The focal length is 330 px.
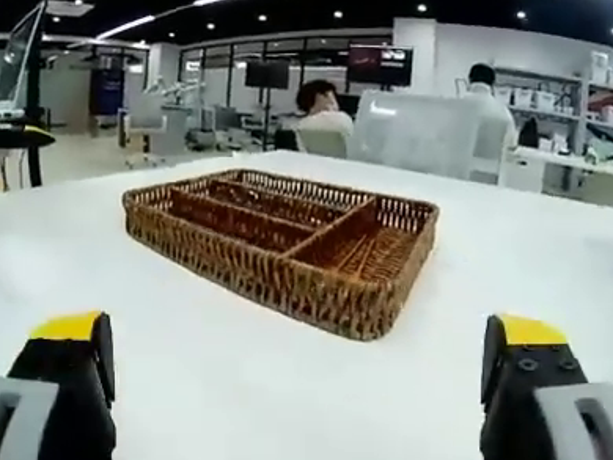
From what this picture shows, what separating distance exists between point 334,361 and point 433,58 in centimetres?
548.6

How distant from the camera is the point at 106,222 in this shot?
1.377ft

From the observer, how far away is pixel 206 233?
29.9 cm

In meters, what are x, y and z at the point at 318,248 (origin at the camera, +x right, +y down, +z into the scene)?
(0.012, 0.019, 0.328)

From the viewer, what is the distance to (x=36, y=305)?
218mm

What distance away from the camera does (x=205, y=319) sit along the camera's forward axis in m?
0.268

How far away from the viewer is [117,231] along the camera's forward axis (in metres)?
0.397

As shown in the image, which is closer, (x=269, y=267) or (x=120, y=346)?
(x=120, y=346)

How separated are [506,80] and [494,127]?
10.325ft

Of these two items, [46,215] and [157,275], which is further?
[46,215]

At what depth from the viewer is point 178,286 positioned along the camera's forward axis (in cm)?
30.6

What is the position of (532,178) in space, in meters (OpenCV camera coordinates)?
(1.801, -0.329, 2.193)

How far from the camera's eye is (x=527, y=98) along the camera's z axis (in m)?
3.807

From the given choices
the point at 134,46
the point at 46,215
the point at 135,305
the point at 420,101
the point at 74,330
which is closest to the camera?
the point at 74,330

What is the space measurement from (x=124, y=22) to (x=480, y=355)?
617.7cm

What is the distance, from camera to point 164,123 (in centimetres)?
405.5

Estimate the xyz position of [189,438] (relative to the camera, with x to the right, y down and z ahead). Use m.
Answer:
(-0.064, 0.125, 0.157)

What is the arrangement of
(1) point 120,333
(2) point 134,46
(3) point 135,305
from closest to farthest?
(1) point 120,333 → (3) point 135,305 → (2) point 134,46

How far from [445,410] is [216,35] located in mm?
6099

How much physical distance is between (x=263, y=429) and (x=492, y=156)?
225.2 cm

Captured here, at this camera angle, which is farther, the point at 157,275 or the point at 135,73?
the point at 135,73

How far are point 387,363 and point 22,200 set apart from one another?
1.992 ft

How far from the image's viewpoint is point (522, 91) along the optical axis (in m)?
3.828
